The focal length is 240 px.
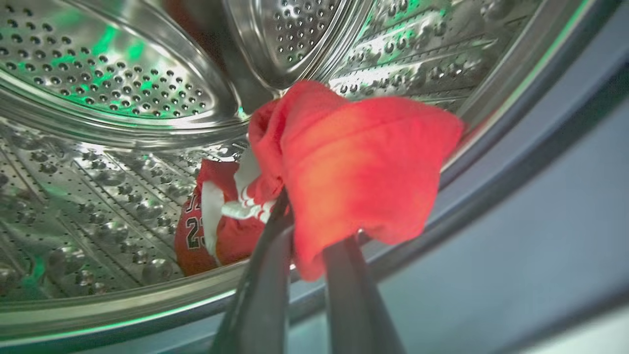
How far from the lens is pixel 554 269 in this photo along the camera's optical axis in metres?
0.101

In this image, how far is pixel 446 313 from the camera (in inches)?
4.80

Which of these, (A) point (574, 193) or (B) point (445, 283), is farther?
(B) point (445, 283)

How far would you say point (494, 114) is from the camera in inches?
5.24

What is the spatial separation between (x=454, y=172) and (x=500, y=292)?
0.067m

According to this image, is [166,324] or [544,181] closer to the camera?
[544,181]

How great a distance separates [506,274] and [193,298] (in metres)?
0.175

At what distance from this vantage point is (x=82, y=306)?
12.6cm

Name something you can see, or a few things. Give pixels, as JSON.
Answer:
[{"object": "jersey", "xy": [197, 230]}, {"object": "red garment", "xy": [374, 177]}]

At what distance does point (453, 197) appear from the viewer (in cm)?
14.2

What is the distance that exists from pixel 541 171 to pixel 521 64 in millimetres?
61

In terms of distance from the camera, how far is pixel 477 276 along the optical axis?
12.2 cm

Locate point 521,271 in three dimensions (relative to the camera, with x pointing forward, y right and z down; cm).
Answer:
(11.0, 9.8, 4.7)

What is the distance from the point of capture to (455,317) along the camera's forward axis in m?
0.119

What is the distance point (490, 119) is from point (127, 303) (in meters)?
0.234

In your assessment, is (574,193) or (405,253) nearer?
(574,193)

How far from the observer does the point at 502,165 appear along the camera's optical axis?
0.406ft

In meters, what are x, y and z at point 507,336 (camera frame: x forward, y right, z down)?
(0.106, 0.090, 0.076)
